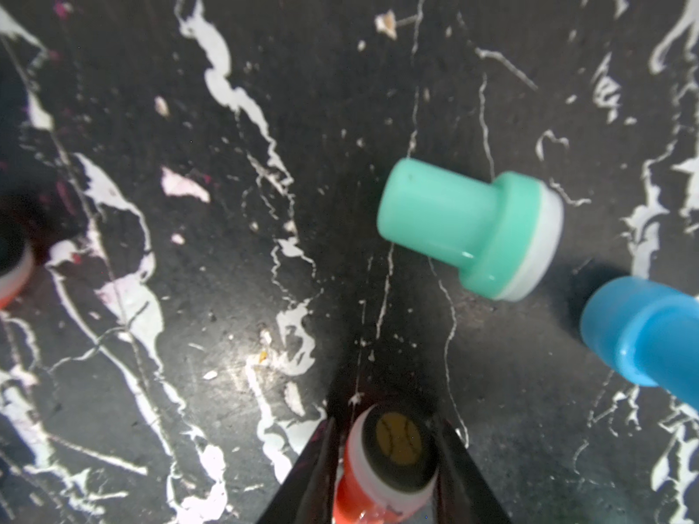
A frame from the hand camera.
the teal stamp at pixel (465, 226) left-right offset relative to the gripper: 0.6 inches right
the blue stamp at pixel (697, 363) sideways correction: 2.7 inches right
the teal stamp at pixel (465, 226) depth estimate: 2.3 inches
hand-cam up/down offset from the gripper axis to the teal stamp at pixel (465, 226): 2.7 inches up
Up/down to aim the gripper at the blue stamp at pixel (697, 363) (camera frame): up
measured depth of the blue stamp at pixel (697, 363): 2.6 inches
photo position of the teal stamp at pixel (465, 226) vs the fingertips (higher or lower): higher
